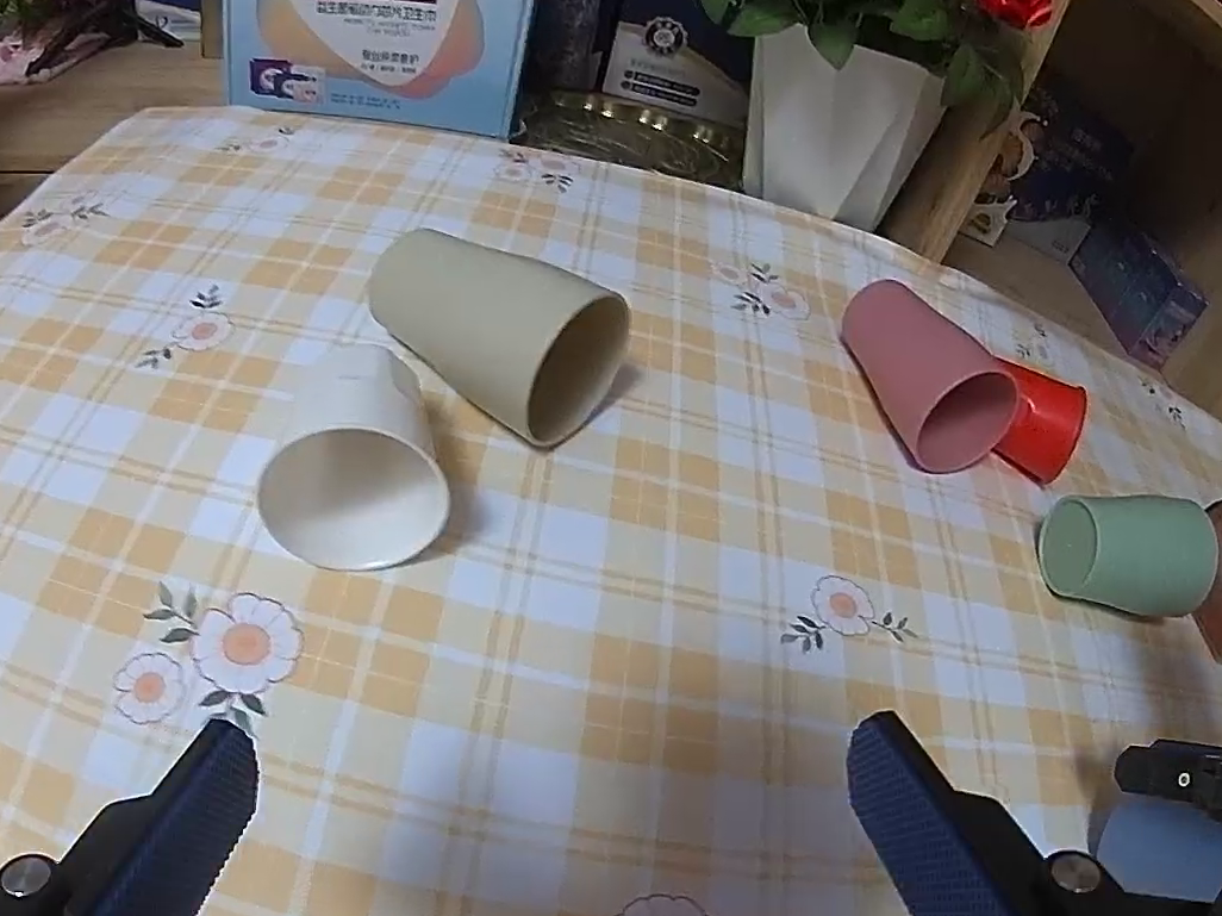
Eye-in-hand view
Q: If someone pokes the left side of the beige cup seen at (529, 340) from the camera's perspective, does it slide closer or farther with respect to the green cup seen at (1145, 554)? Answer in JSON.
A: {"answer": "closer"}
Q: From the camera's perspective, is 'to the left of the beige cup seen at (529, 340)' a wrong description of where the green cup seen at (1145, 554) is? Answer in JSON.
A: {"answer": "yes"}
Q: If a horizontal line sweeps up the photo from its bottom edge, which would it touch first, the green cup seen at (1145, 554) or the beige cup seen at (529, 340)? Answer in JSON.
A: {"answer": "the green cup"}
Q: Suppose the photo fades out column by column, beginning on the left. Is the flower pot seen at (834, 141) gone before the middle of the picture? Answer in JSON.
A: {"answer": "no"}
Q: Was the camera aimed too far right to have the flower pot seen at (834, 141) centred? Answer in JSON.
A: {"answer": "no"}
